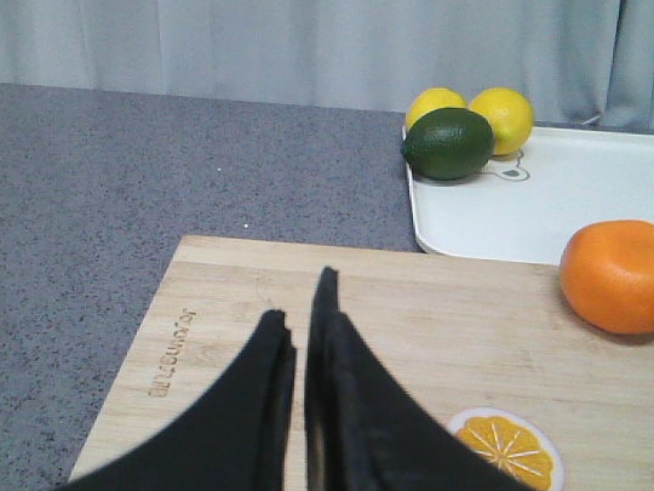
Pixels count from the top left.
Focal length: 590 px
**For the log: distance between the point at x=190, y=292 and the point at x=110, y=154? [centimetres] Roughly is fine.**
27 centimetres

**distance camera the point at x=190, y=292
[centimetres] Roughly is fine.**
40 centimetres

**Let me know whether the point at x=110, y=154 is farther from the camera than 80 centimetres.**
No

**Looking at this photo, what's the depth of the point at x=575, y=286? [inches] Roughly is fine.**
15 inches

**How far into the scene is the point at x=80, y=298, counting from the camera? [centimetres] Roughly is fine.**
41 centimetres

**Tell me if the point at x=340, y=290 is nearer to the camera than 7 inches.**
No

